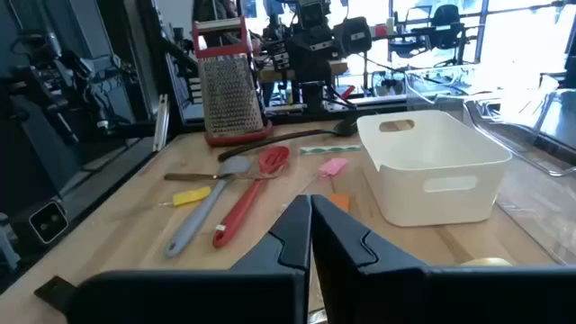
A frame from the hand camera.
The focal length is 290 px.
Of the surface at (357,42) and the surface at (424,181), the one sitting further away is the surface at (357,42).
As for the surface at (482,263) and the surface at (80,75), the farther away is the surface at (80,75).
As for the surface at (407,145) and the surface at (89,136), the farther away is the surface at (89,136).
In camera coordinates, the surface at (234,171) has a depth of 50.5 centimeters.
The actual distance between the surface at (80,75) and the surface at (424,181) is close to 85.7 centimeters.
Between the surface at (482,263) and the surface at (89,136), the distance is 89.7 centimeters.
